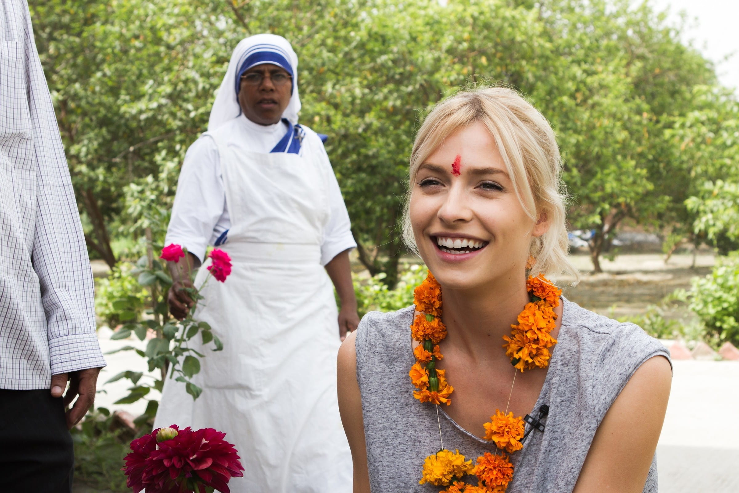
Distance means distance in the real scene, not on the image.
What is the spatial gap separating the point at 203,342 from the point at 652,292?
1290 centimetres

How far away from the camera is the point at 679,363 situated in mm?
6773

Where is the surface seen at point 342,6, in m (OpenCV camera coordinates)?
(-0.32, -2.92, 8.70)

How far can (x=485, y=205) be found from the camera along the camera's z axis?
1.69m

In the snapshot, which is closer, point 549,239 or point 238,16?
point 549,239

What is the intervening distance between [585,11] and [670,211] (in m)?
6.23

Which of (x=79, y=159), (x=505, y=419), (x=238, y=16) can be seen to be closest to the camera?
(x=505, y=419)

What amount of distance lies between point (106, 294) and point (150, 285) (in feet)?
18.0

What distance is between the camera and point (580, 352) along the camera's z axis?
1.71 metres

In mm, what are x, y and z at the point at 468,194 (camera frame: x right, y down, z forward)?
(236, -123, 1711)

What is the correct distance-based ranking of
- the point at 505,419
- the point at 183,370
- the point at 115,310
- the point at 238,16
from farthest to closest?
the point at 238,16, the point at 115,310, the point at 183,370, the point at 505,419

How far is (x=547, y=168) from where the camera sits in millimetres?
1774

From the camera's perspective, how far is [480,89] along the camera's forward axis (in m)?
1.89

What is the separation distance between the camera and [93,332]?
1.89 m

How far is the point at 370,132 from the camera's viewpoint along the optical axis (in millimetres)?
8852

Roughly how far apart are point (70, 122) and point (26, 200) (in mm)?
9415

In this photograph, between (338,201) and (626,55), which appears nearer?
(338,201)

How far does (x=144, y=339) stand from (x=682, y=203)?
628 inches

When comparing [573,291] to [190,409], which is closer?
[190,409]

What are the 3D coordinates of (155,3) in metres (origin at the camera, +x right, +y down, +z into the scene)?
(-2.63, -2.98, 8.77)

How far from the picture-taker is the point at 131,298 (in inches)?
153

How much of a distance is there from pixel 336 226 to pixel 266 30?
5.29 metres

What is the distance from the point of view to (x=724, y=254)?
20.7m
